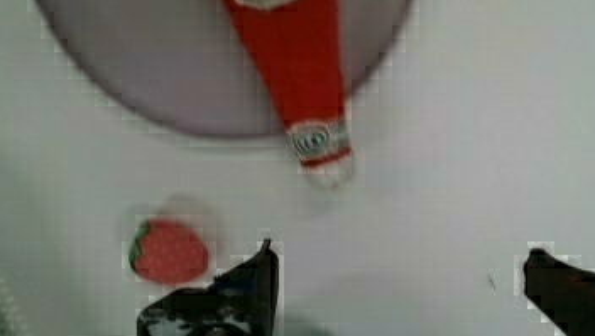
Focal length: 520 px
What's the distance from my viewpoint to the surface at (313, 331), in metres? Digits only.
0.318
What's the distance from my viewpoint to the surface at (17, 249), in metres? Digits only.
0.324
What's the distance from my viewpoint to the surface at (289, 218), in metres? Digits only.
0.330
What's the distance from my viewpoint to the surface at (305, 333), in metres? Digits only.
0.318
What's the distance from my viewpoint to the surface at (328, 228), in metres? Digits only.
0.328
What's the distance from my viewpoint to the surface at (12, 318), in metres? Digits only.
0.315
